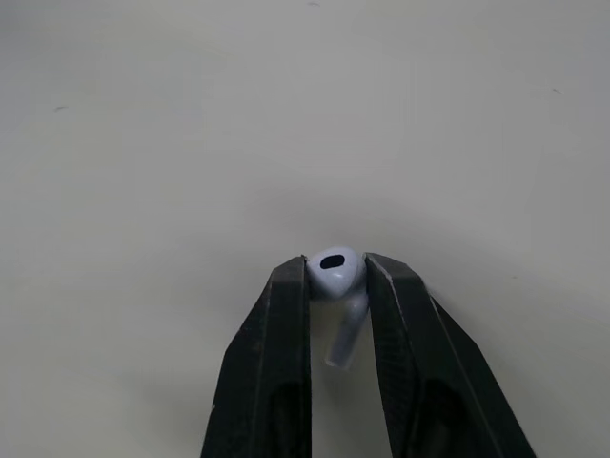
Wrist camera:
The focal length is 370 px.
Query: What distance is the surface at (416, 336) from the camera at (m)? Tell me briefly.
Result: Roughly 0.065 m from the viewpoint.
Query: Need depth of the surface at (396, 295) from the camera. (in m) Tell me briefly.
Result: I'd estimate 0.073 m.
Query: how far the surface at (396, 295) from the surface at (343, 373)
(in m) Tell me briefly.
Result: Looks like 0.033 m.
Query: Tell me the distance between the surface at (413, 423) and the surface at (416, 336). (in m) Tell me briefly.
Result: I'd say 0.015 m.
